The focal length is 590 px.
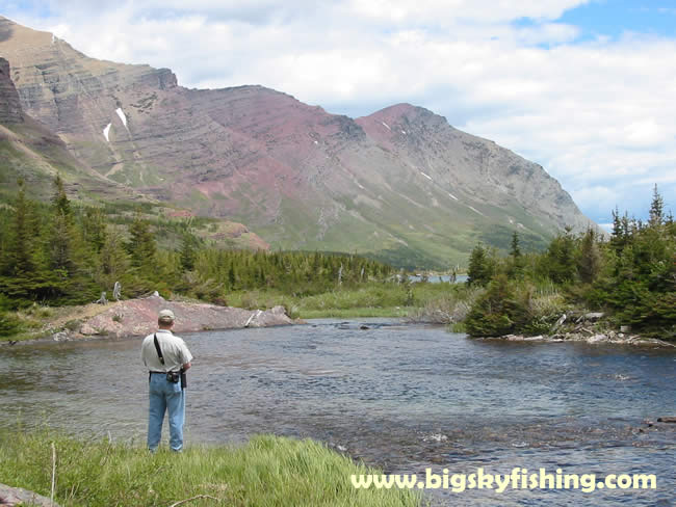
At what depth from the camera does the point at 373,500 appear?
805cm

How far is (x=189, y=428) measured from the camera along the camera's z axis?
1526 cm

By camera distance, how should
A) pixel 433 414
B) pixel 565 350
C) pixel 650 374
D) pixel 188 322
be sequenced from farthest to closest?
pixel 188 322
pixel 565 350
pixel 650 374
pixel 433 414

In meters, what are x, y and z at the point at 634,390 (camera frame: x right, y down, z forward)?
(9.63, 4.44, 19.27)

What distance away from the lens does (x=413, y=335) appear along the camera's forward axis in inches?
1766

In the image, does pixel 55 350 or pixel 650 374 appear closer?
pixel 650 374

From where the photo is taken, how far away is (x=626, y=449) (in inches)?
493

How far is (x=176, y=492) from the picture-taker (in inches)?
317

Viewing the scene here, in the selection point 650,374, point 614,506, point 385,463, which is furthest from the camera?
point 650,374

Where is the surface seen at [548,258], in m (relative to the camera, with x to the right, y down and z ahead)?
(19.56, 0.43, 55.16)

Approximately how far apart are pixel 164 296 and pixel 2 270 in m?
13.7

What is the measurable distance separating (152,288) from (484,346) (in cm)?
3112

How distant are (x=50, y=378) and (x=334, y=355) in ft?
46.4

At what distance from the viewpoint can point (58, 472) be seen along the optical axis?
26.0 ft

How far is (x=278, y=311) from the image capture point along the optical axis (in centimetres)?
5938

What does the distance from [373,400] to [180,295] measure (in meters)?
42.5

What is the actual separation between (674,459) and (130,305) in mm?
40831

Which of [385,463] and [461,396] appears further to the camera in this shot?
[461,396]

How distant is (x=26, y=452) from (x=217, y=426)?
6.48m

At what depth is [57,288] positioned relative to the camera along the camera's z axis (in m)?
45.4

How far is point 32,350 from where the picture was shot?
33.5 meters

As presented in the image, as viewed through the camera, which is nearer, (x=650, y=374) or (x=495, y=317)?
(x=650, y=374)

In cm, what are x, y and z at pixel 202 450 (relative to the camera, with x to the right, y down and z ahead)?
(-261, 379, 1142)
